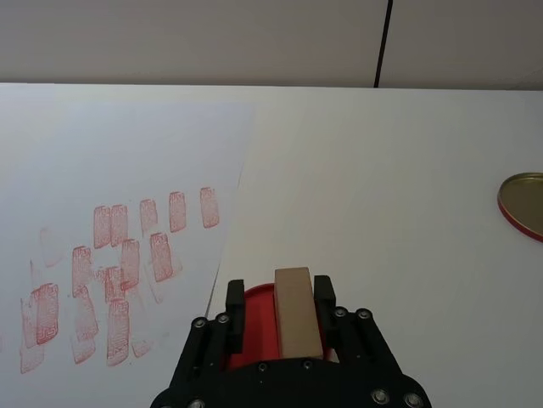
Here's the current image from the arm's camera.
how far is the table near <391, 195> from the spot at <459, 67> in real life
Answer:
16.5 cm
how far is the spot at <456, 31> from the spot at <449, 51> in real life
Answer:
1.9 cm
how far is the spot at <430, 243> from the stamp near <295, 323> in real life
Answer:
12.7 cm
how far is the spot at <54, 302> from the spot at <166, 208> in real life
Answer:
9.8 cm
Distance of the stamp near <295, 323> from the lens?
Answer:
16.0 cm
